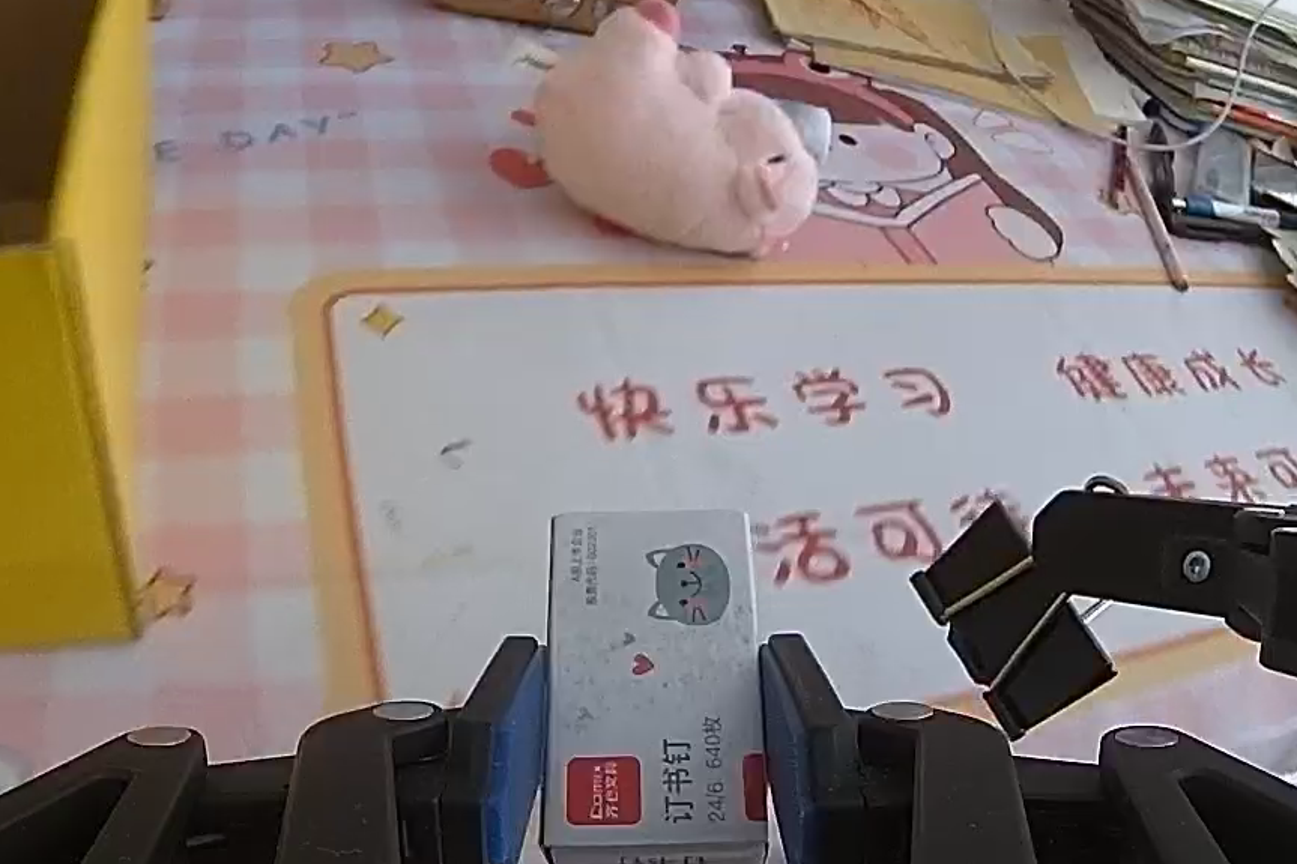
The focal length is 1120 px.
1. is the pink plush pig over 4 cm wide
Yes
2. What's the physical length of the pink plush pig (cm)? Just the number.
10.6
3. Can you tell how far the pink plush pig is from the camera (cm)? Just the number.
39.3
